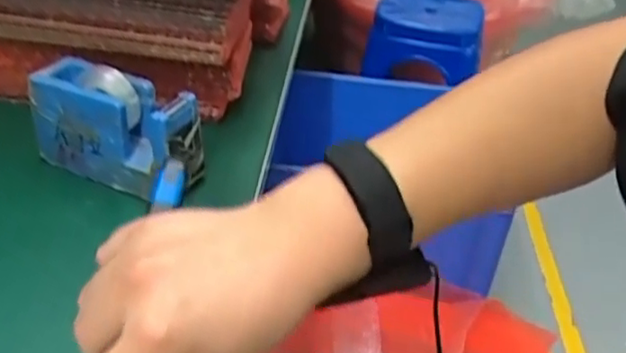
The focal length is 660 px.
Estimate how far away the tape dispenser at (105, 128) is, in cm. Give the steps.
Edge pixels: (29, 101), (203, 156)
Real span ≈ 14.5 cm
Span in pixels = √((203 − 29)² + (156 − 101)²) = 182 px
Distance = focal length × real span / span in pixels = 660 × 14.5 / 182 = 52.6 cm
